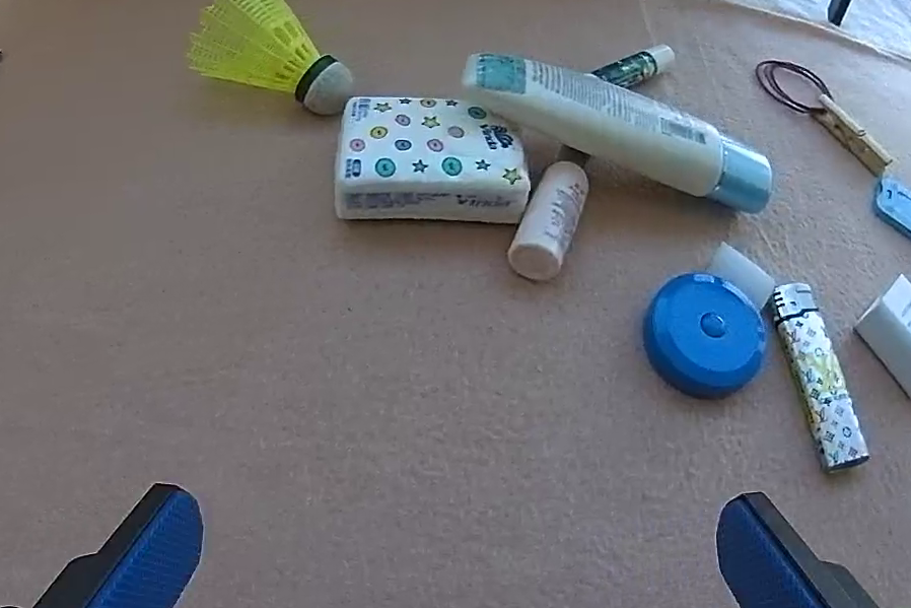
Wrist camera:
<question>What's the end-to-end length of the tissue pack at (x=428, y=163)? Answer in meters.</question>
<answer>Roughly 0.075 m</answer>
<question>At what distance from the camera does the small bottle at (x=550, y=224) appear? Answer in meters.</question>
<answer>Roughly 0.232 m</answer>
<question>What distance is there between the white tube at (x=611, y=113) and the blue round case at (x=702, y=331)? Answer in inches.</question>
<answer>Roughly 3.7 in</answer>
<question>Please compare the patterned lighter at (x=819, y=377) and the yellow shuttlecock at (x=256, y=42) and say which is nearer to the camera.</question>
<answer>The patterned lighter</answer>
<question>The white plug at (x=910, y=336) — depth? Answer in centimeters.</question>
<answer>Roughly 21.8 cm</answer>
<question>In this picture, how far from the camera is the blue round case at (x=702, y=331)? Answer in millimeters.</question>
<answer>Roughly 220 mm</answer>
